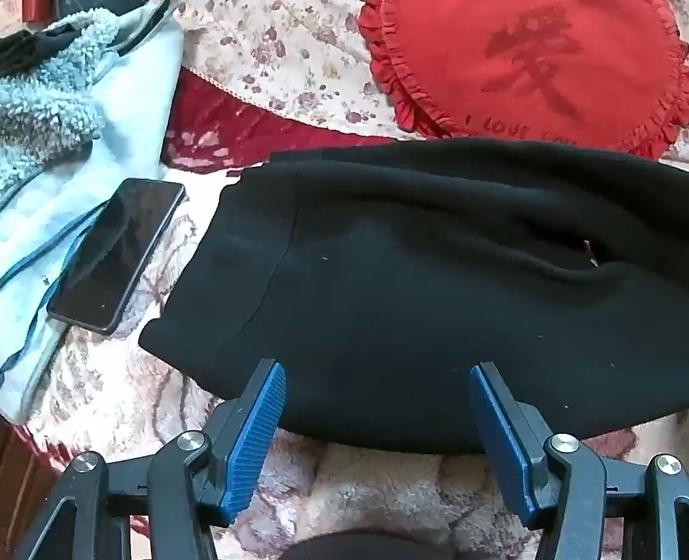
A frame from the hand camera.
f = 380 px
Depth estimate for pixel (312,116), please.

Pixel (312,116) sits about 48.7 cm away.

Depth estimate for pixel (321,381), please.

Pixel (321,381) sits about 19.0 cm away.

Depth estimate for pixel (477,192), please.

Pixel (477,192) sits about 23.3 cm away.

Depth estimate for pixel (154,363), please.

Pixel (154,363) sits about 22.5 cm away.

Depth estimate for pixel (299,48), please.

Pixel (299,48) sits about 49.1 cm away.

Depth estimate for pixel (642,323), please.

Pixel (642,323) sits about 17.5 cm away.

